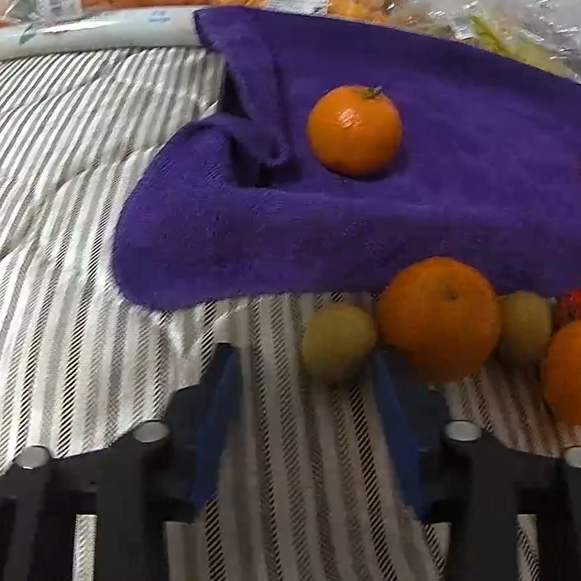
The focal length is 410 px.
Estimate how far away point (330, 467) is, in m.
0.110
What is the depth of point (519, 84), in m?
0.292
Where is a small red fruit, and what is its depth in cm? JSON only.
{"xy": [580, 306], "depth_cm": 14.1}
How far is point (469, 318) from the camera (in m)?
0.117
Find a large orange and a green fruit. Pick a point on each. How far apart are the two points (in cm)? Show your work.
Large orange: pixel (438, 318), depth ≈ 11.6 cm
Green fruit: pixel (337, 341), depth ≈ 11.8 cm
Difference across the image ≈ 3.1 cm
Depth difference = 11.8 - 11.6 = 0.2 cm
Total distance = sqrt(difference across the image^2 + depth difference^2) = sqrt(3.1^2 + 0.2^2) = 3.1 cm
